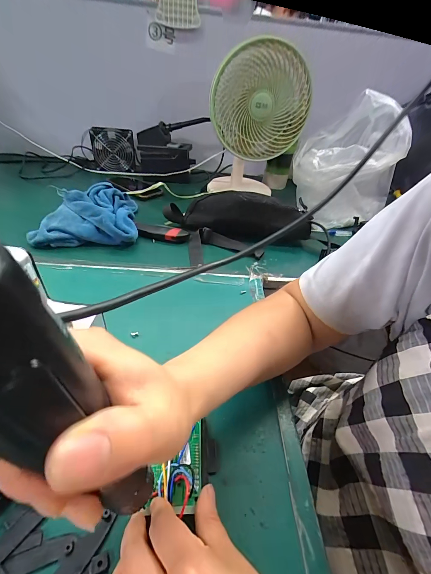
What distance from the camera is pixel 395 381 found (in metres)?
0.248

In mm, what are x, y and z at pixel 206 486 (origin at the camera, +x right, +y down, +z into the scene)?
(-8, 172, 230)

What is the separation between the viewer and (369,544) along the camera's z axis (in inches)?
11.17

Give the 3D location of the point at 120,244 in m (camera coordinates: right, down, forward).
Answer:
(-0.189, -0.085, 0.533)

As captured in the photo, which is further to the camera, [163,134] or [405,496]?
[163,134]

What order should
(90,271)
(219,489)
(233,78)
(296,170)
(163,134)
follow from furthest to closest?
(163,134) > (296,170) > (233,78) > (90,271) > (219,489)

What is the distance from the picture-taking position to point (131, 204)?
0.677m

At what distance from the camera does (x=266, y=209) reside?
22.63 inches

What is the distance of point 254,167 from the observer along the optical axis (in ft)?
3.017

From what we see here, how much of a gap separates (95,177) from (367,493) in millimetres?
935

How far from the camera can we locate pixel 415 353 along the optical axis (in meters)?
0.241

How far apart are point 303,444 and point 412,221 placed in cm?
33.0

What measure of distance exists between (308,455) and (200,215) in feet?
1.571

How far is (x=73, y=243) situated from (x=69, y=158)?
0.507 meters

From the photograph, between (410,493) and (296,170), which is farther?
(296,170)

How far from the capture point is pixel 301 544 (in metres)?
0.217

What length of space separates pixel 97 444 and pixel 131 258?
0.456 meters

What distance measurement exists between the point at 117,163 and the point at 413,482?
0.973 metres

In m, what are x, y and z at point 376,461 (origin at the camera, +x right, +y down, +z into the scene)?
(0.164, 0.178, 0.272)

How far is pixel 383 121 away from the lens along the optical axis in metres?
0.613

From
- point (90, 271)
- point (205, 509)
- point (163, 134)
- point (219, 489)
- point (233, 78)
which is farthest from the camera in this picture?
point (163, 134)

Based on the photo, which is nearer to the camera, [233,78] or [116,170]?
[233,78]

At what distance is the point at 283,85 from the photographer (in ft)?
1.986
